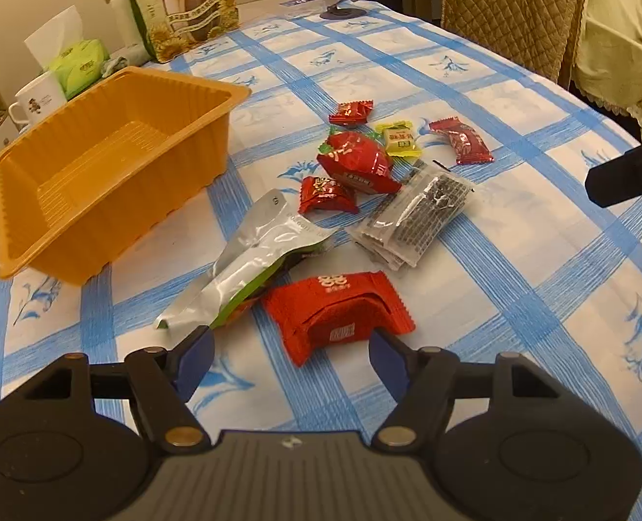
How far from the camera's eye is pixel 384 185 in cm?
21.4

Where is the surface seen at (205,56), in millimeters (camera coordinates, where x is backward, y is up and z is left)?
(-502, 334, 184)

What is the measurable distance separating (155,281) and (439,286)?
177mm

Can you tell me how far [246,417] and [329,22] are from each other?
0.613 metres

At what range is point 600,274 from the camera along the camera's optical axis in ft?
0.595

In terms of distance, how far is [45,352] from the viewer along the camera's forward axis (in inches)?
7.63

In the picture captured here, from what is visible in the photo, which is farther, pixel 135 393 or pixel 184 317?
pixel 184 317

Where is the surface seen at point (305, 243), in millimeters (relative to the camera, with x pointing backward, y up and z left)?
(-196, 9, 9)

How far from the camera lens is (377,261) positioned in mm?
211

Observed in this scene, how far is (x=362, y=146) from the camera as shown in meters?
0.214

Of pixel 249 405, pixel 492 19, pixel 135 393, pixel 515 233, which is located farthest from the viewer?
pixel 492 19

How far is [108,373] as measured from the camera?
0.080m

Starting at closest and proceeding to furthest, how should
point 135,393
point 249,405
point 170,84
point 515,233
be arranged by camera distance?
point 135,393
point 249,405
point 515,233
point 170,84

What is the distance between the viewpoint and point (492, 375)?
0.083 meters

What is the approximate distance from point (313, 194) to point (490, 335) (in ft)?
0.457

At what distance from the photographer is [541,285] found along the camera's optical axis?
185mm

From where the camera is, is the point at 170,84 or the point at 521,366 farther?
the point at 170,84

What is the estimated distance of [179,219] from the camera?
10.06 inches

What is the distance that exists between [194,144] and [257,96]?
171 millimetres

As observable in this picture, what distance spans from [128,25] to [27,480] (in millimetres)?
882

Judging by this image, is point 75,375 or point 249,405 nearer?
point 75,375

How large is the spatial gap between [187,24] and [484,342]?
2.128ft

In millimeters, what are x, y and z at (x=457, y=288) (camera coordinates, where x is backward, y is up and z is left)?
(-193, -16, -76)
